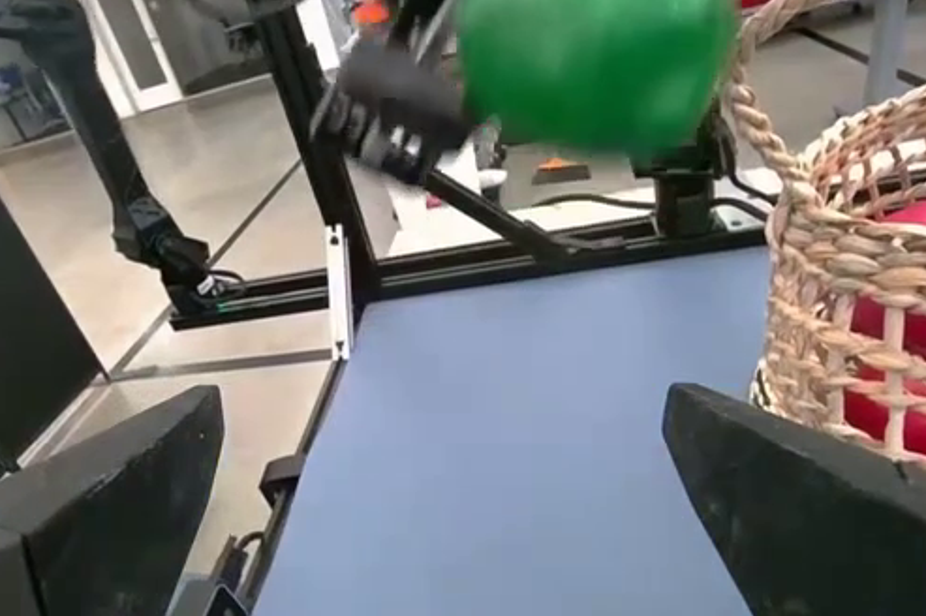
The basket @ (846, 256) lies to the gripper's right.
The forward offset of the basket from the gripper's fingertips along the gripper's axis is 6 in.
